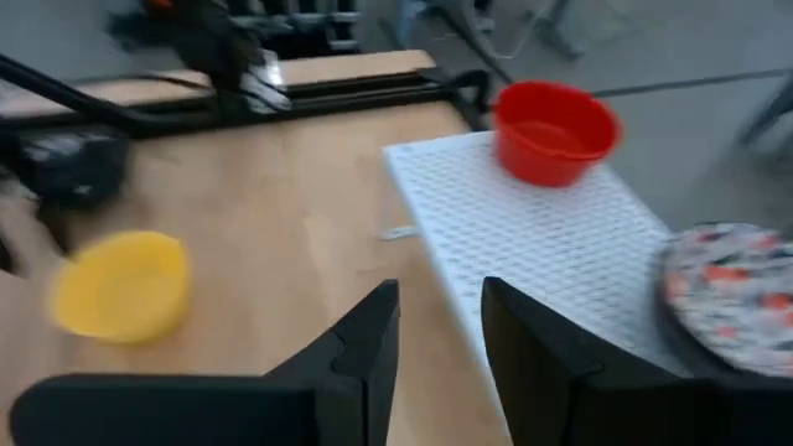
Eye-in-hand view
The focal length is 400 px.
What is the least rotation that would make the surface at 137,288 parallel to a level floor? ~4 degrees
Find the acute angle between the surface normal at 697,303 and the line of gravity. ~9 degrees
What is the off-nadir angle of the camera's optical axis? ~41 degrees
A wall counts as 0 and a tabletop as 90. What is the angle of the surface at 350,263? ~90 degrees
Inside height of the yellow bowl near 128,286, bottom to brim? ~3.9 cm
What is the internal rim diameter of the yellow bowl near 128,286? ~10.7 cm
